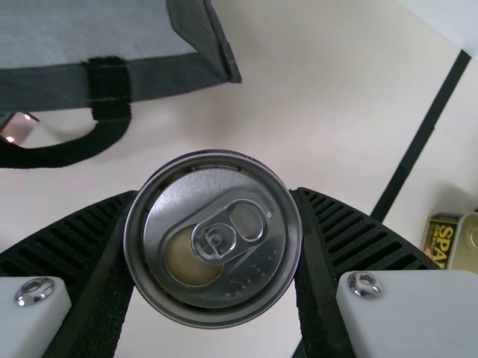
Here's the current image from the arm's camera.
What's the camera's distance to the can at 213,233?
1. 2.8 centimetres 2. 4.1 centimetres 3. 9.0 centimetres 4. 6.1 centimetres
3
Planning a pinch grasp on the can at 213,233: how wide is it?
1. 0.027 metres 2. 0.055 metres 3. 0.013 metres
2
